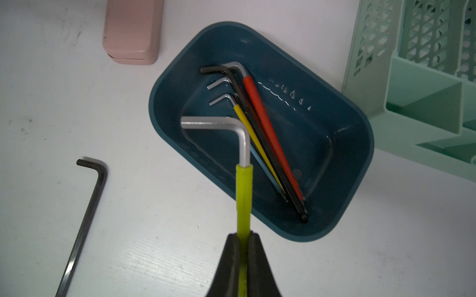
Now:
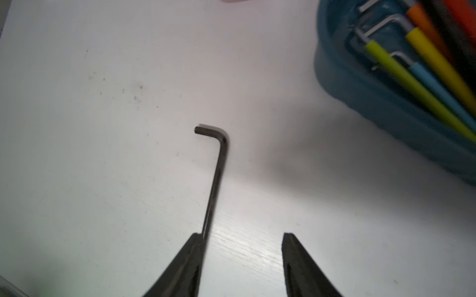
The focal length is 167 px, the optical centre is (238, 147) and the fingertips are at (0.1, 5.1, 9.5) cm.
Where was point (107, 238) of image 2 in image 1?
out of view
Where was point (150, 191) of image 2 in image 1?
[24, 217]
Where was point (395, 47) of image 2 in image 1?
[228, 113]
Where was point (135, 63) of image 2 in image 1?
[27, 98]
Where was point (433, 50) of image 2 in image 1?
[244, 119]
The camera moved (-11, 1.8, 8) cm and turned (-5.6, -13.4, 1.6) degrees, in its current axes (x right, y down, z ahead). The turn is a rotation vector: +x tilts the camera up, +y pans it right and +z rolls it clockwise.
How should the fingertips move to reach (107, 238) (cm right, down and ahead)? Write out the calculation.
Match in image 1: out of view, so can't triangulate
Estimated depth: about 20.8 cm
Right of the camera: about -16.4 cm
Down from the camera: about 10.6 cm
From the fingertips = (right, down, depth) - fingertips = (-16.4, 10.6, 20.8) - (0.1, 5.1, 9.5) = (-16.5, 5.5, 11.3) cm
Between the fingers? no
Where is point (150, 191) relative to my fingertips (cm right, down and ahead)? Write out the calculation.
Match in image 1: (24, 217)
Lens distortion: small
Corrected for the turn = (24, 217) rotated by (5.6, 13.4, -1.6) degrees = (110, 190)
Disparity in x = 110 - 150 = -40 px
Pixels from centre = 110 - 238 = -128 px
Depth = (focal length * move right - pixels from centre * move ahead) / disparity = (167 * (-11) - (-128) * 8) / (-40) = (-1837 - (-1024)) / (-40) = -813 / (-40) = 20.3 cm
Right of the camera: about -10.7 cm
Down from the camera: about 5.0 cm
From the fingertips = (right, down, depth) - fingertips = (-10.7, 5.0, 20.3) - (0.1, 5.1, 9.5) = (-10.8, -0.1, 10.8) cm
Between the fingers? no
